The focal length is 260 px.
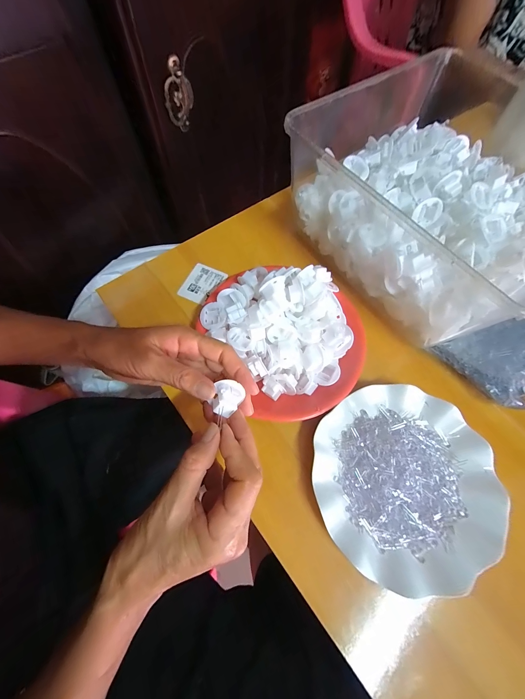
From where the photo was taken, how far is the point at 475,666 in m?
0.248

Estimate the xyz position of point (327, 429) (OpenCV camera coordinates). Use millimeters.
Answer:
(68, 85, 277)

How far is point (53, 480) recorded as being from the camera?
1.013 ft

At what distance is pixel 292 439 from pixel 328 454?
4.0 centimetres

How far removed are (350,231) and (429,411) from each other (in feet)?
0.732

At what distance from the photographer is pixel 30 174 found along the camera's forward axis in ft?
1.298

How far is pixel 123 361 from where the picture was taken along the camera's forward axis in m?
0.214

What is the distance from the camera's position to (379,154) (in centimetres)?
32.6

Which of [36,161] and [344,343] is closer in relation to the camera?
[344,343]

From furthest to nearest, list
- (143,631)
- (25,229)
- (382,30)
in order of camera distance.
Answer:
1. (382,30)
2. (25,229)
3. (143,631)

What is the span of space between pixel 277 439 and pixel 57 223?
536 millimetres

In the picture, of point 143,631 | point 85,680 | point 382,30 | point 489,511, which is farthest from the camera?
point 382,30

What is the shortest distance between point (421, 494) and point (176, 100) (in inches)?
24.90

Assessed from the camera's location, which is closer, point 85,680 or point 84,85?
point 85,680

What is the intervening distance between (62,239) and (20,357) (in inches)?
13.51

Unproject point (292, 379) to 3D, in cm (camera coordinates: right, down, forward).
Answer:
(3.3, 3.4, 29.2)

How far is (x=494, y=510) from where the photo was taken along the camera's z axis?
0.819ft

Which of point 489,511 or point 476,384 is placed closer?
point 489,511

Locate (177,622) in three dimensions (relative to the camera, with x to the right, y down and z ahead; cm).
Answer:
(-11.4, 36.5, 34.9)

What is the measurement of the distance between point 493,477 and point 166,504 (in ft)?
1.001

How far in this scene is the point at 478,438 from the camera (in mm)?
274

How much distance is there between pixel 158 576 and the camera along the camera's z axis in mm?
164

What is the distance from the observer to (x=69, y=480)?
31.4 centimetres
